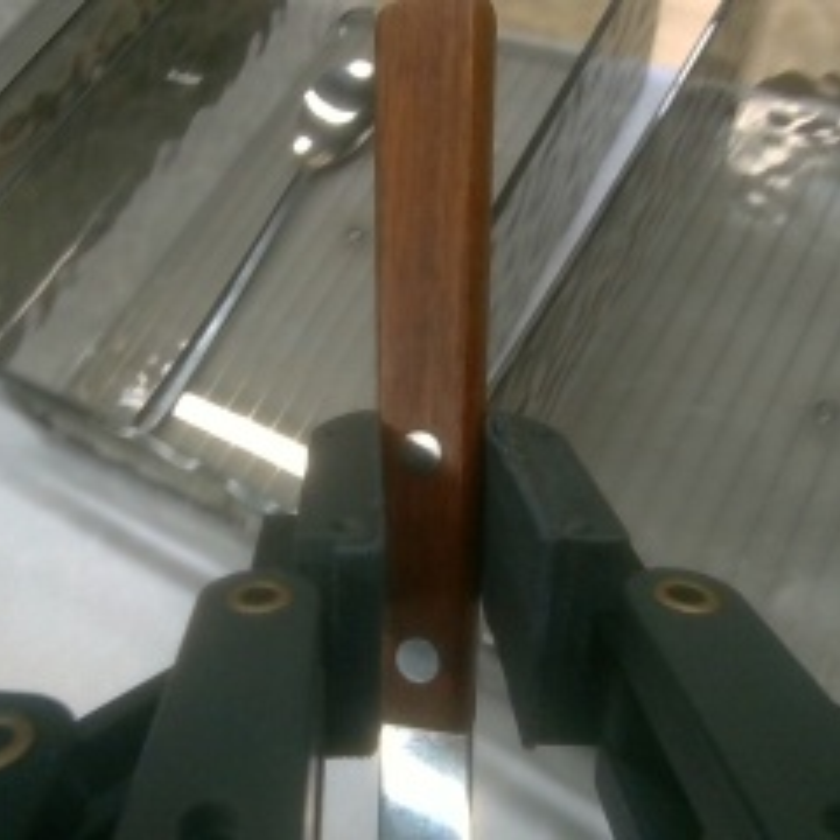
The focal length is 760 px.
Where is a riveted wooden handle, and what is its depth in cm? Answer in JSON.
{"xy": [432, 36], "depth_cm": 8.1}
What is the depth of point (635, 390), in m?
0.26
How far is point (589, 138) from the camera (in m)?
0.27
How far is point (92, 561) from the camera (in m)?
0.27
